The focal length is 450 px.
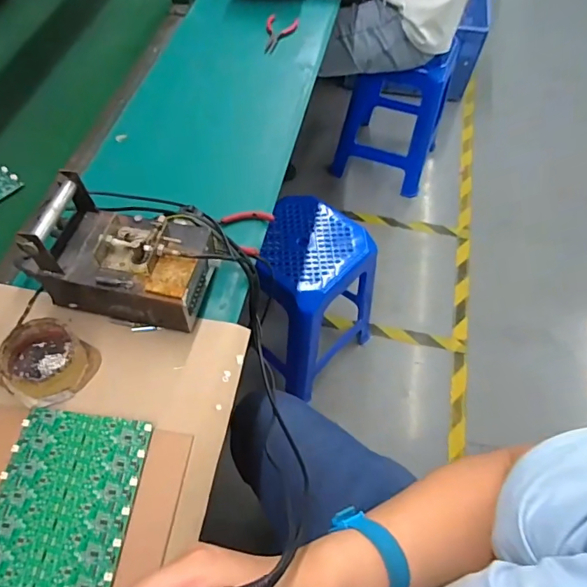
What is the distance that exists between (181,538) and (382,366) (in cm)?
106.5

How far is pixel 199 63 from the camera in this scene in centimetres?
87.4

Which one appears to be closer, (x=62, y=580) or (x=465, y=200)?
(x=62, y=580)

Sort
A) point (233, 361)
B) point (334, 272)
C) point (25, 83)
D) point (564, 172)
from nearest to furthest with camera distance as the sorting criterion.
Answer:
point (233, 361)
point (25, 83)
point (334, 272)
point (564, 172)

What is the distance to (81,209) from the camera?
548mm

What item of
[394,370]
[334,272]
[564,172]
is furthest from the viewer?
[564,172]

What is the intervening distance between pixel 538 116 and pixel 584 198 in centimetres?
42.5

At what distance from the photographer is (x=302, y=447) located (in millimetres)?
661

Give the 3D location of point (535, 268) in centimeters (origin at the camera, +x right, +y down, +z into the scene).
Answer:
(105.2, -9.1, 212.1)

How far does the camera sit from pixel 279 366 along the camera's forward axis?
3.888ft

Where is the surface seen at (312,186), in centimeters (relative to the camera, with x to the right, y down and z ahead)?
(6.2, -40.3, 181.5)

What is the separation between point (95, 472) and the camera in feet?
1.40

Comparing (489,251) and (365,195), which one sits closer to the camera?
(365,195)

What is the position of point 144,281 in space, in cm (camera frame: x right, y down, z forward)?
(-16.7, -1.2, 49.3)

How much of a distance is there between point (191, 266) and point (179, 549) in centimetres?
29.2

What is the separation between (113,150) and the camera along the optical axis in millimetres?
734

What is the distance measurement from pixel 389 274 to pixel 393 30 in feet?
2.52

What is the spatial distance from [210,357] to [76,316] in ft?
0.60

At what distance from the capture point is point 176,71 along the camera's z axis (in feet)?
2.81

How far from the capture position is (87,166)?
0.70 m

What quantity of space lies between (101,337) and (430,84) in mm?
1341

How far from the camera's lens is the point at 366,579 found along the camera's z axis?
33.7cm

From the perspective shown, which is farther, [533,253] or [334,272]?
[533,253]
